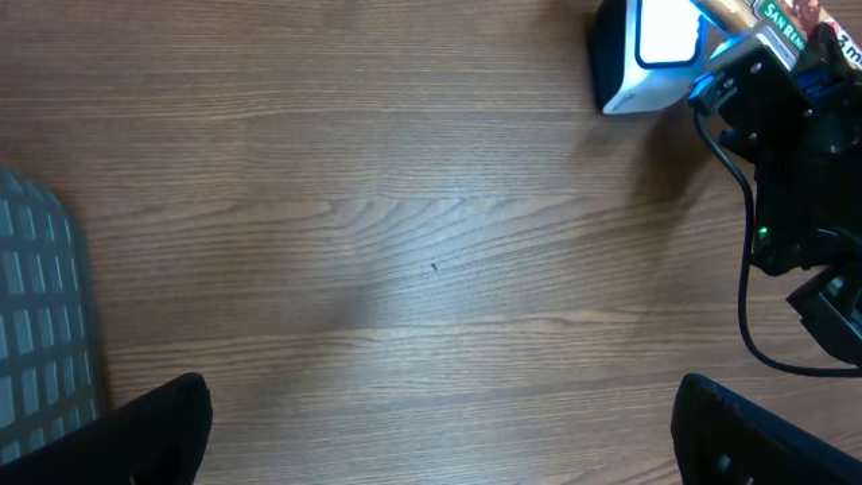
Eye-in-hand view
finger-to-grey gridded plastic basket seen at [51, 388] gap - 31.5 cm.
